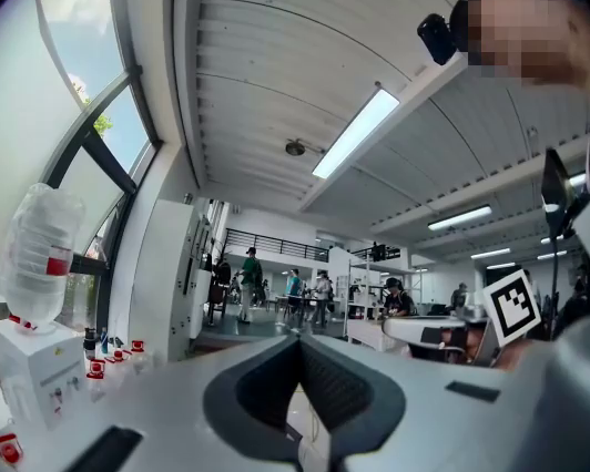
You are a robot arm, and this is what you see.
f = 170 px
distance camera to point 278,174 - 2.6 m
depth to point 284,225 - 6.0 m
direct distance point 284,225–point 454,265 - 5.7 m
distance camera to point 257,335 - 2.7 m
point 407,259 distance from viewpoint - 4.0 m
